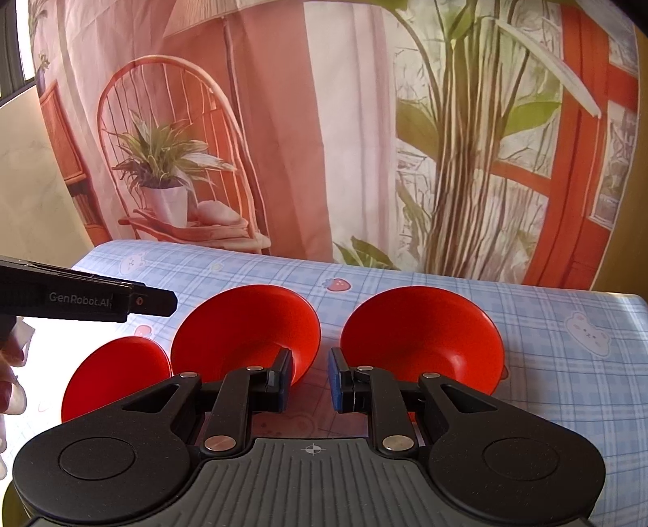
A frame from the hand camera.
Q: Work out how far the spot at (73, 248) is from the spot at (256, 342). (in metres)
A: 1.127 meters
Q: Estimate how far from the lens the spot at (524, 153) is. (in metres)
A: 0.255 meters
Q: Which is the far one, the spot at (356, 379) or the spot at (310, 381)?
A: the spot at (310, 381)
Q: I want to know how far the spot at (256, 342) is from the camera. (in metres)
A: 0.269 meters
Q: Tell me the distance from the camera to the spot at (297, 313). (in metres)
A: 0.247 meters
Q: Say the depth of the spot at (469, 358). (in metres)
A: 0.215 meters
